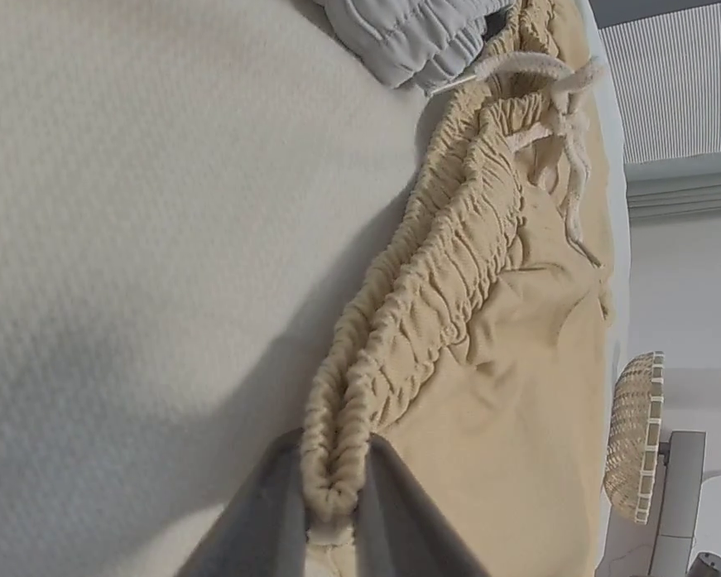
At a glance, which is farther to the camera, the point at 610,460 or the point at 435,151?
the point at 610,460

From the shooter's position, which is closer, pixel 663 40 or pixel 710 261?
pixel 663 40

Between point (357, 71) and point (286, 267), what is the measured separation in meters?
0.055

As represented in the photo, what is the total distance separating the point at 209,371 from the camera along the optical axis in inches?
2.87

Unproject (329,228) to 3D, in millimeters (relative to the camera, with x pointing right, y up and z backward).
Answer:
(-7, 14, -96)

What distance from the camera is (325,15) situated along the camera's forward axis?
0.300 ft

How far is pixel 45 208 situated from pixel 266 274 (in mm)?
43

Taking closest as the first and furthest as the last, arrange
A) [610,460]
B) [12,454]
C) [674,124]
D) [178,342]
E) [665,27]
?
[12,454] → [178,342] → [610,460] → [665,27] → [674,124]

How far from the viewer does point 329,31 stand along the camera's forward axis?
9.2 cm

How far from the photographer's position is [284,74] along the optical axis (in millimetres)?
81

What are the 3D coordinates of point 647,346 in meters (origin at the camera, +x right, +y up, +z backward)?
(1.324, -0.304, -1.811)

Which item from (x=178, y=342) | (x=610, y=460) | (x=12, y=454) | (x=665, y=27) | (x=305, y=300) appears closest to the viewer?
(x=12, y=454)

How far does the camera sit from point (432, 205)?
118 millimetres

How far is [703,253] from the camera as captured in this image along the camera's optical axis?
1.775 meters

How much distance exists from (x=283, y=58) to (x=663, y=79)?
194.7cm

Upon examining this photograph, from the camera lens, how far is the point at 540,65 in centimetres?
13.8

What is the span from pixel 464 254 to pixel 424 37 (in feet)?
0.193

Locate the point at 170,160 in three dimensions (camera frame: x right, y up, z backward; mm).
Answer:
(-31, 20, -63)

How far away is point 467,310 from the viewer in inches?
4.82

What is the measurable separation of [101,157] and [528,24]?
175 millimetres

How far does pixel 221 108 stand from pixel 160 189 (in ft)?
0.065

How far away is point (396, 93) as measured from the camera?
11.5cm
